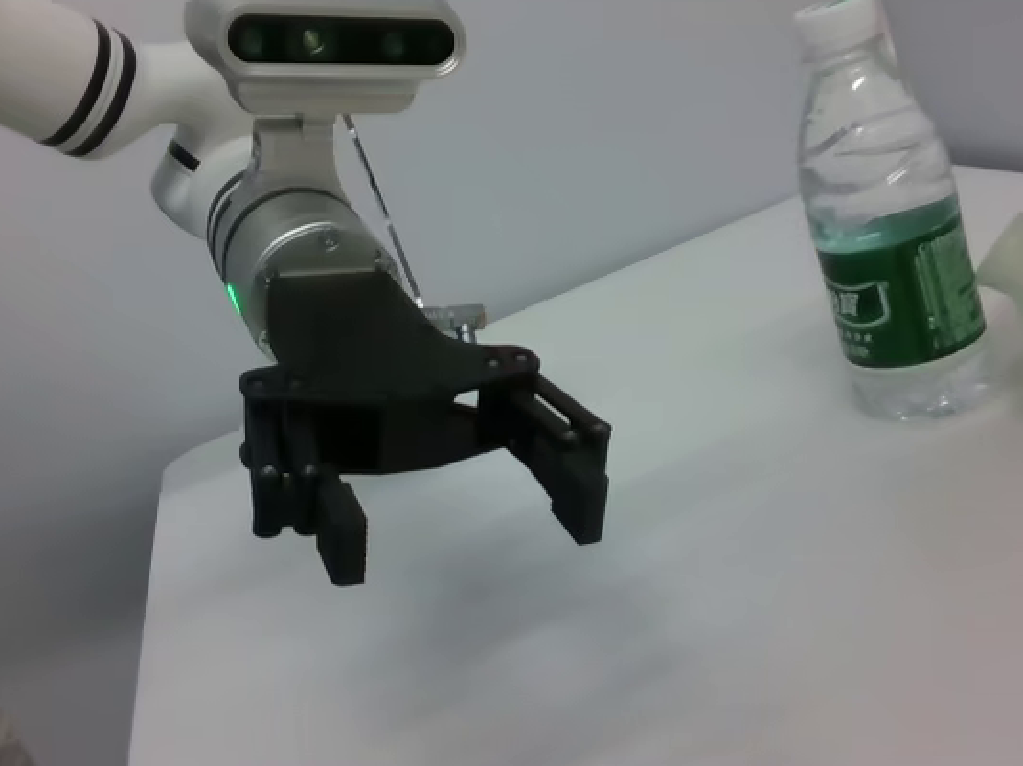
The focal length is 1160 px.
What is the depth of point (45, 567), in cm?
85.3
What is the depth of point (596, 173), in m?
0.869
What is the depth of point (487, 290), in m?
0.877
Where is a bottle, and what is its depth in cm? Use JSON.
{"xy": [886, 246], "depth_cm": 46.6}
